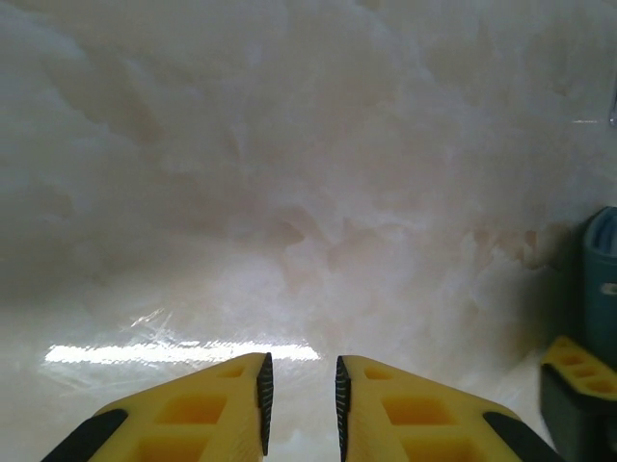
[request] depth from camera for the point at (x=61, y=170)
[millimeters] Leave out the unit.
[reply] 95
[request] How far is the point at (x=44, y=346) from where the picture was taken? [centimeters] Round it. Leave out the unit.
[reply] 10
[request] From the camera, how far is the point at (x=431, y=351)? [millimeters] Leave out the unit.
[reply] 176
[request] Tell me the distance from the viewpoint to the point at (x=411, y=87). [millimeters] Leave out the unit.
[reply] 135
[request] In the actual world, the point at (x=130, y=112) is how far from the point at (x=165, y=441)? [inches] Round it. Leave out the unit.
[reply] 3
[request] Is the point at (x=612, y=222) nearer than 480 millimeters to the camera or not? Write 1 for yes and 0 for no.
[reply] 1
